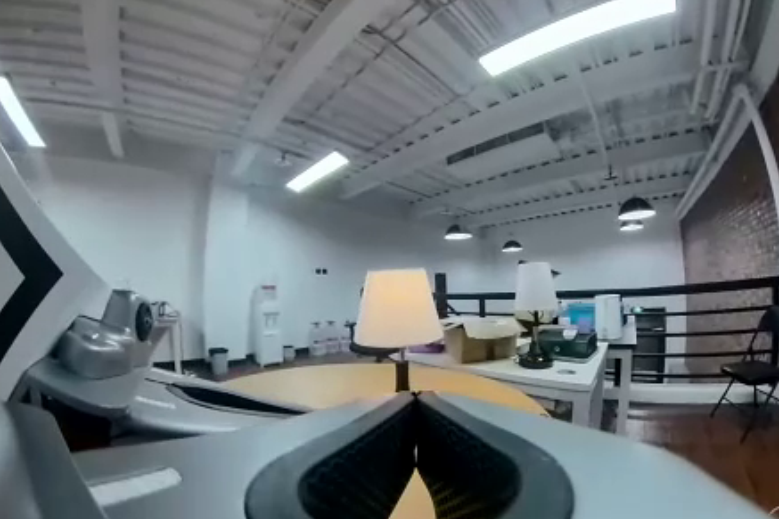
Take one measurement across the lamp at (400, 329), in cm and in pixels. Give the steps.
Actual size ≈ 19.4 cm
Edge pixels: (355, 329), (441, 329)
Size in pixels = 441 − 355 = 86 px
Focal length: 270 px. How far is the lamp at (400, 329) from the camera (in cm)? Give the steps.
Distance = focal length × actual size ÷ size in pixels = 270 × 19.4 ÷ 86 = 60.9 cm
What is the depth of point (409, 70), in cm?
213.3
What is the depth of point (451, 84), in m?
2.327
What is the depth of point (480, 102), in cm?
259.2
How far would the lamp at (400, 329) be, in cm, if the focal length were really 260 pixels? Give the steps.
Distance = focal length × actual size ÷ size in pixels = 260 × 19.4 ÷ 86 = 58.7 cm
